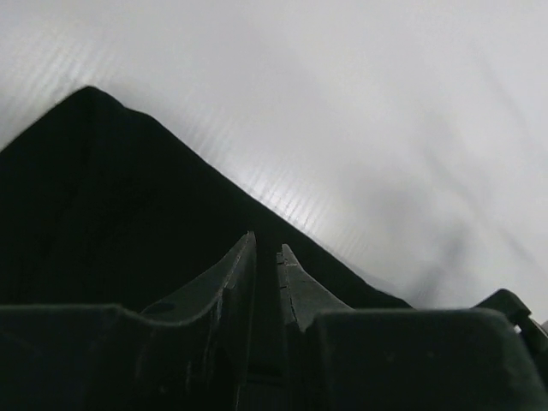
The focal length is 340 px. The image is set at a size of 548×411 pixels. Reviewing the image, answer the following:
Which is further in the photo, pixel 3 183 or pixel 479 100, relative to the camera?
pixel 479 100

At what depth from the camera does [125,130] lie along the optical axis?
146mm

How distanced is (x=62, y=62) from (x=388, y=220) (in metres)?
0.210

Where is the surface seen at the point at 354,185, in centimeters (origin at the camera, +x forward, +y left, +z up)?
(22.0, -5.2, 1.6)

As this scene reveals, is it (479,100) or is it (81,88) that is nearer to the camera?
(81,88)

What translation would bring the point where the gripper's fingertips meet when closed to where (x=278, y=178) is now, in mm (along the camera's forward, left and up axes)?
(44, -8, 37)

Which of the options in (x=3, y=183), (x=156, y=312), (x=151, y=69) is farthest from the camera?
(x=151, y=69)

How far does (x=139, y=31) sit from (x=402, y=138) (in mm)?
173

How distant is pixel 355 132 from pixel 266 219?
82mm

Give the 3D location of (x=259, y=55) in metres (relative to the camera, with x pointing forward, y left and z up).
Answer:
(0.174, 0.009, 0.081)

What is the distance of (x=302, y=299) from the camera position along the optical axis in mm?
85

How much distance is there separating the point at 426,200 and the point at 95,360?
0.261 m

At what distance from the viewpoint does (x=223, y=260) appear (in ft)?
0.393

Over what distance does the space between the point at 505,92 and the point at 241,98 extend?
0.234m

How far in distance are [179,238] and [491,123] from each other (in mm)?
264

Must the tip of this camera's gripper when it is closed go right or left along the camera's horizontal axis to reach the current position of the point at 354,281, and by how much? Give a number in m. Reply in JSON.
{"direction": "right", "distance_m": 0.059}

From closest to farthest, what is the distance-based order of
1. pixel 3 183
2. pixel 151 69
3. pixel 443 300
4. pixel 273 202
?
pixel 3 183, pixel 151 69, pixel 273 202, pixel 443 300

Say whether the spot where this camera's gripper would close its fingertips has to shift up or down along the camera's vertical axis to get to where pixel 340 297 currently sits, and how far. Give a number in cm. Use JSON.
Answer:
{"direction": "down", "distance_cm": 3.9}

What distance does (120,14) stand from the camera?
0.144 meters

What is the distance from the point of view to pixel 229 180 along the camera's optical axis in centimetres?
17.8

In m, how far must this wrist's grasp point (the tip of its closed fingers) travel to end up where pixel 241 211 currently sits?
0.036

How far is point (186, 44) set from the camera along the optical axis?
0.158 meters

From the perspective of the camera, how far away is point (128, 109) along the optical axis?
0.148 m

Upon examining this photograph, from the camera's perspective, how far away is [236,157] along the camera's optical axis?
7.07 inches

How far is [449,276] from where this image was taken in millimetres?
288

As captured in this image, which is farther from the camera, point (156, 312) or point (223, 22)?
point (223, 22)

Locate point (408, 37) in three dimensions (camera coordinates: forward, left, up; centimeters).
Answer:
(21.7, -8.7, 11.3)
